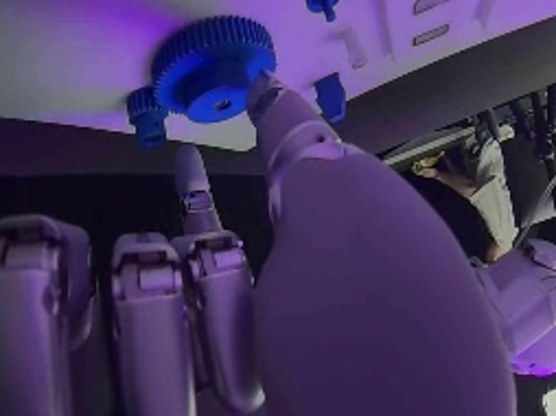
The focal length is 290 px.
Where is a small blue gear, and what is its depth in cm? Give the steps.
Pixel: (206, 68)
Endpoints: (213, 18), (213, 121)
Size in the image = 121 - 18 = 103 px
True size ≈ 4.4 cm
Depth = focal length * true size / size in the image = 290 * 4.4 / 103 = 12.4 cm
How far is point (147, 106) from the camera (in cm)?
13.6
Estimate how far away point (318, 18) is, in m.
0.131
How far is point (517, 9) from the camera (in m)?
0.139
